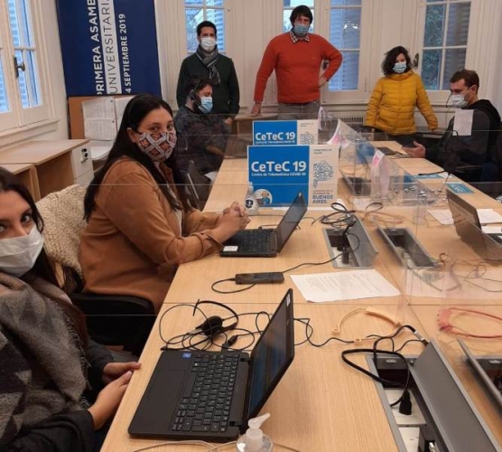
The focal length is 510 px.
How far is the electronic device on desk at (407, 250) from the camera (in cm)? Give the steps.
Opposite edges: (378, 228), (436, 265)
True size parallel to the image plane ≈ 23.4 cm
Apparent size = √((436 − 378)² + (265 − 228)²) = 69 px
Depth = focal length × true size / apparent size = 510 × 23.4 / 69 = 173.0 cm
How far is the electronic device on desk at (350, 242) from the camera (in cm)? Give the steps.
Opposite edges: (353, 216), (373, 263)
True size parallel to the image plane ≈ 19.8 cm
Apparent size = √((373 − 353)² + (263 − 216)²) = 51 px
Depth = focal length × true size / apparent size = 510 × 19.8 / 51 = 198.0 cm
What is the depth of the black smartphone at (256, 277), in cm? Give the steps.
Opposite edges: (234, 279), (284, 277)
True size parallel to the image plane ≈ 16.1 cm
Apparent size = √((284 − 234)² + (279 − 277)²) = 50 px
Depth = focal length × true size / apparent size = 510 × 16.1 / 50 = 164.2 cm
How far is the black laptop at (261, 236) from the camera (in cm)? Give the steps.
Opposite edges: (220, 255), (305, 201)
True size parallel to the image plane ≈ 38.9 cm
Apparent size = √((305 − 220)² + (255 − 201)²) = 101 px
Depth = focal length × true size / apparent size = 510 × 38.9 / 101 = 196.4 cm
